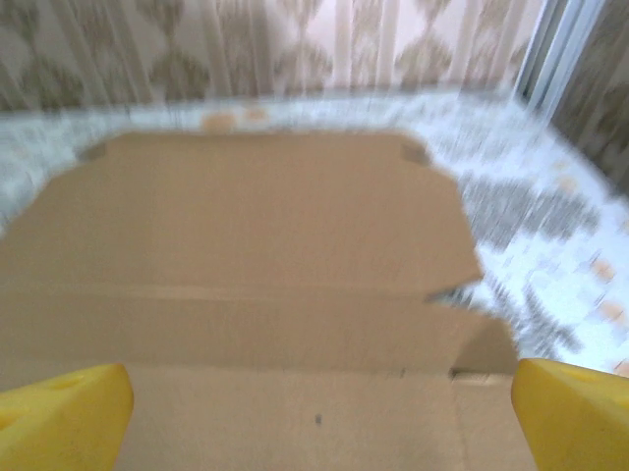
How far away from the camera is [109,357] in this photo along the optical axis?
21.8 centimetres

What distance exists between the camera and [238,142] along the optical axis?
0.378m

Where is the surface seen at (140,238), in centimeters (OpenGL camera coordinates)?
(-13.3, -0.3, -28.6)

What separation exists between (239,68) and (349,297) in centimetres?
31.6

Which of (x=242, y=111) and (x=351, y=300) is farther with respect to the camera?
(x=242, y=111)

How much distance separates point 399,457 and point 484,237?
0.549ft

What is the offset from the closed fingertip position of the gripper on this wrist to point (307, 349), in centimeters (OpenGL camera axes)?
(-0.7, -3.0, -12.7)

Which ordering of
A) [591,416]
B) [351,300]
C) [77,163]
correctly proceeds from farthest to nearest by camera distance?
[77,163] > [351,300] > [591,416]

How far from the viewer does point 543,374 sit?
82 millimetres

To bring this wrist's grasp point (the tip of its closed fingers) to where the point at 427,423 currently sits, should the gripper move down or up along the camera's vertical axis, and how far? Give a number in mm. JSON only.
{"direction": "down", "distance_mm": 59}

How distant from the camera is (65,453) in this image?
0.233 ft

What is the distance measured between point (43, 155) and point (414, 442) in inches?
15.91

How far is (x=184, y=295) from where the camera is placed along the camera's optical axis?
0.249 metres

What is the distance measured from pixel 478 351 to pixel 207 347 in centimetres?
15.5

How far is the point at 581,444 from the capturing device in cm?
7.1

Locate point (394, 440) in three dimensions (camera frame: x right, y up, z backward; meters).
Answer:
(0.038, -0.100, -0.186)

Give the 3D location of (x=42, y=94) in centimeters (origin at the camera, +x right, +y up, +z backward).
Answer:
(-31.1, 15.9, -43.0)

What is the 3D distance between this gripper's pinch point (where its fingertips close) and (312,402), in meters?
0.118

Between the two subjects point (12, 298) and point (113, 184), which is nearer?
point (12, 298)

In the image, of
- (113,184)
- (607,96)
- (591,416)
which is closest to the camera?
(591,416)

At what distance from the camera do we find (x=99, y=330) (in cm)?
23.2

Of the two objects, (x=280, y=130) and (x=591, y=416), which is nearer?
(x=591, y=416)

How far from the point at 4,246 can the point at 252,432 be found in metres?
0.238

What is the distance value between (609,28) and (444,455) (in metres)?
0.435

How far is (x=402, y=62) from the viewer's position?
44.9cm

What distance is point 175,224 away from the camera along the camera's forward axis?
297 mm

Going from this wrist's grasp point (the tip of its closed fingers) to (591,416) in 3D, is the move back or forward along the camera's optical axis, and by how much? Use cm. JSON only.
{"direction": "back", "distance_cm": 2.5}
